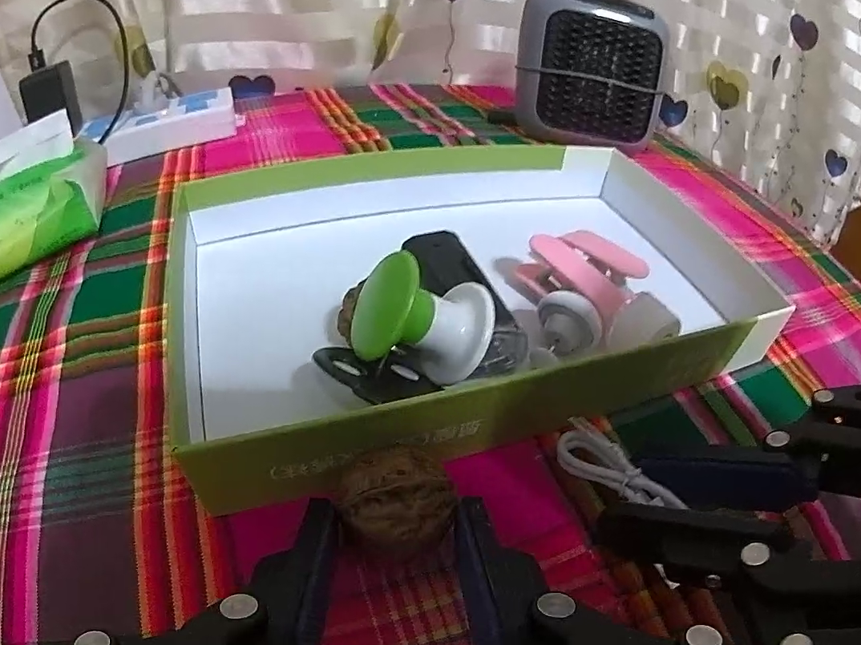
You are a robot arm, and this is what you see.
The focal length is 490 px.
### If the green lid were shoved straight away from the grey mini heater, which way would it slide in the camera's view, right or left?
left

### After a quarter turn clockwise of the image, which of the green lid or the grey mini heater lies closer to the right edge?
the grey mini heater

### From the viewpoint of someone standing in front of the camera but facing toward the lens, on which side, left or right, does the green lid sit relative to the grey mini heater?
right

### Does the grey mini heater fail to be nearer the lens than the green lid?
yes

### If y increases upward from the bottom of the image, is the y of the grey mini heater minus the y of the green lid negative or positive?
positive

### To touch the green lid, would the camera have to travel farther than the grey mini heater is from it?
no

